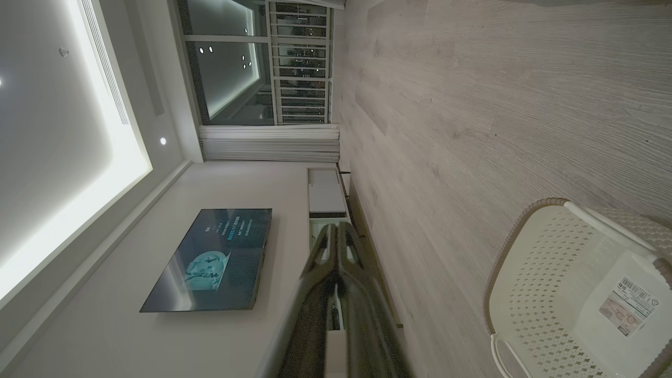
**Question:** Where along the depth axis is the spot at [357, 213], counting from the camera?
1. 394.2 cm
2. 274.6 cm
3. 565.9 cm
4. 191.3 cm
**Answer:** 2

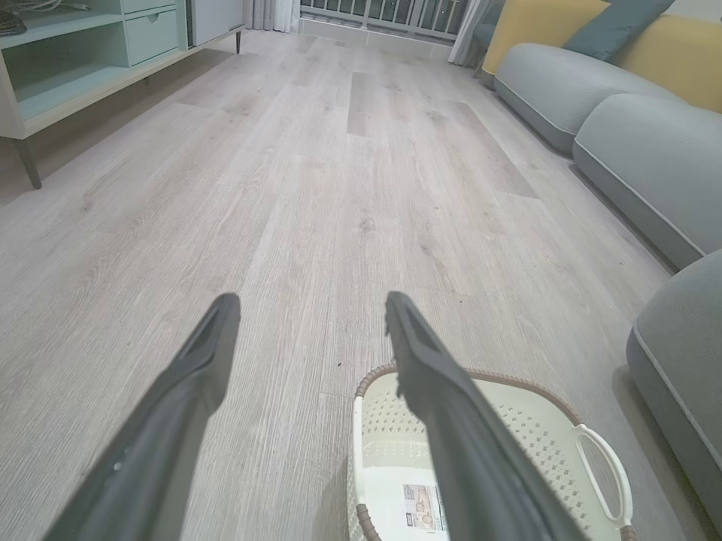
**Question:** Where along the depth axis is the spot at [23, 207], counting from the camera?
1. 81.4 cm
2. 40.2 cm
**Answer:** 1

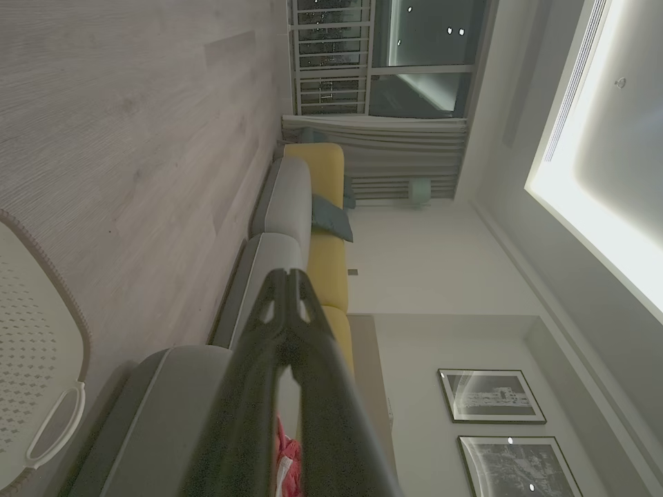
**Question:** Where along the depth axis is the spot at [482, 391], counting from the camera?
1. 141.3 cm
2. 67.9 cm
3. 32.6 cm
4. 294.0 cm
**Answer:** 4

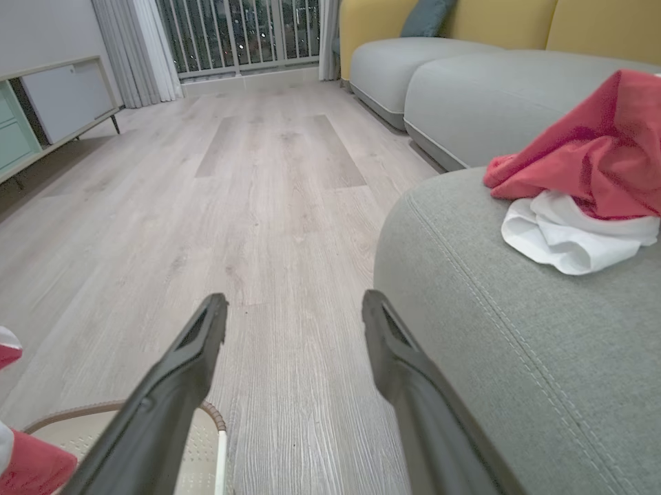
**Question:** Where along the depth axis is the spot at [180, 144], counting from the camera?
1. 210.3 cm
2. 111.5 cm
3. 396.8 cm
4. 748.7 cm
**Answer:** 1

